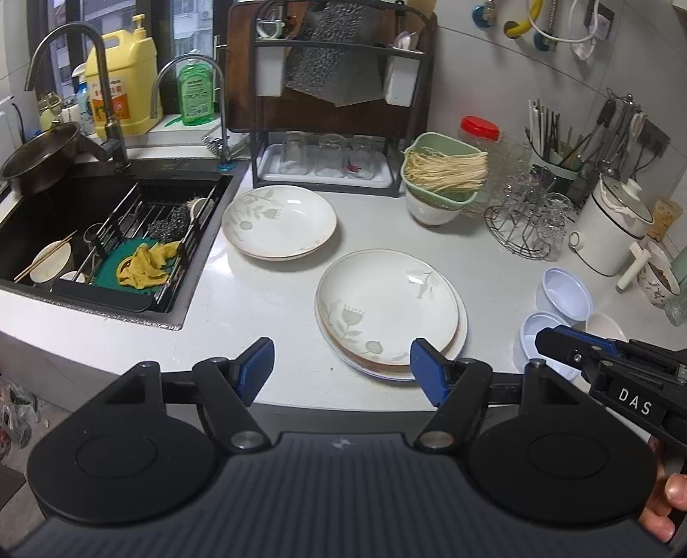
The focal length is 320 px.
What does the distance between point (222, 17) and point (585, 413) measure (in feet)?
2.907

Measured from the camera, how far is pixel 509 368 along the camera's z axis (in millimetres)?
389

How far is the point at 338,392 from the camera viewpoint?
34.8 centimetres

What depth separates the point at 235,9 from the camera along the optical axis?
17.36 inches

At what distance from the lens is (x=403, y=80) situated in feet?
1.514

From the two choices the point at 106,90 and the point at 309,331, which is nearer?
the point at 309,331

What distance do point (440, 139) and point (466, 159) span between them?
0.266ft

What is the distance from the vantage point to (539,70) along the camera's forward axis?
0.530 meters

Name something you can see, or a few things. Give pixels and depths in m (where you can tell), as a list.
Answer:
- pale speckled counter (275, 309): 0.415 m
- black sink (56, 206)
- single plate (279, 221): 0.531 m

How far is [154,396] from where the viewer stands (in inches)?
2.84

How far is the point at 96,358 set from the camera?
12.56 inches

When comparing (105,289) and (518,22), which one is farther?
(518,22)

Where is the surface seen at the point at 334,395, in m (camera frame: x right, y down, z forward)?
(-0.010, 0.141, 0.346)

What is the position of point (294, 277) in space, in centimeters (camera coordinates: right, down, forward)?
(-7.0, 1.1, 45.6)

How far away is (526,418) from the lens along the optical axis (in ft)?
0.199

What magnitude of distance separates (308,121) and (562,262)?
60.1 cm

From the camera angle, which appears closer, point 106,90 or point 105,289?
point 105,289

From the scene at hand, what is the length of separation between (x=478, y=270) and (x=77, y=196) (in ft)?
3.201
